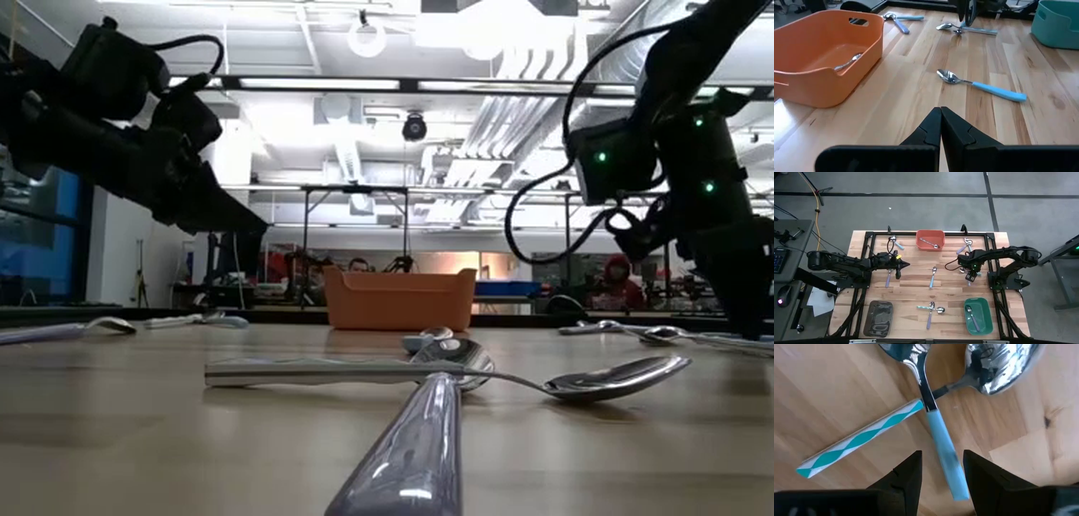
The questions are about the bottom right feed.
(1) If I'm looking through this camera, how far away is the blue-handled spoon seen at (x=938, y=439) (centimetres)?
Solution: Around 10.8 cm.
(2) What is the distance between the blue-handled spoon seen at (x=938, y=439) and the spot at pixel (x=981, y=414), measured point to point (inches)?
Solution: Roughly 1.4 in.
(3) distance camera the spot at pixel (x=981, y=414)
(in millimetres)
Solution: About 109 mm.
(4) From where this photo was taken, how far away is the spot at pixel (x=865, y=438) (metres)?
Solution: The depth is 0.104 m.
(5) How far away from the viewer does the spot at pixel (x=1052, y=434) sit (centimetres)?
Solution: I'd estimate 12.4 cm.
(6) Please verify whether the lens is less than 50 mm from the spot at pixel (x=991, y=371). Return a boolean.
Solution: False
